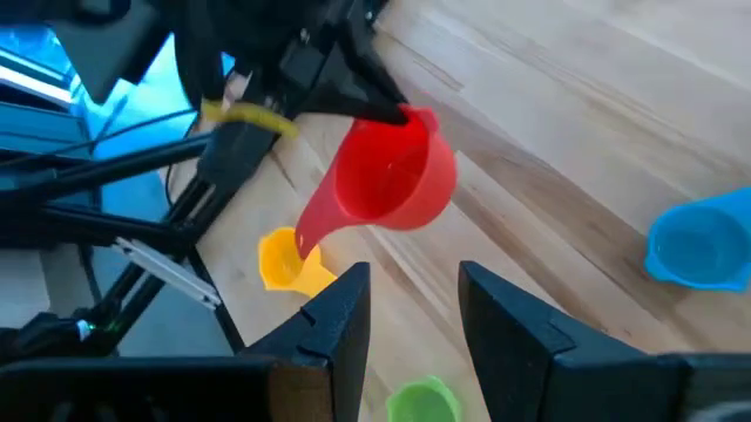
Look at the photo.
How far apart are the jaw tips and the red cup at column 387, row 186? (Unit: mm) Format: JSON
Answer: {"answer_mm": 170}
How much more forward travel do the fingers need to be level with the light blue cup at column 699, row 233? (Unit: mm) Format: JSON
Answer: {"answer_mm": 167}
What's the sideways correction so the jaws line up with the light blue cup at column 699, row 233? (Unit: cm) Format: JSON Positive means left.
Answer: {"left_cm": -23.1}
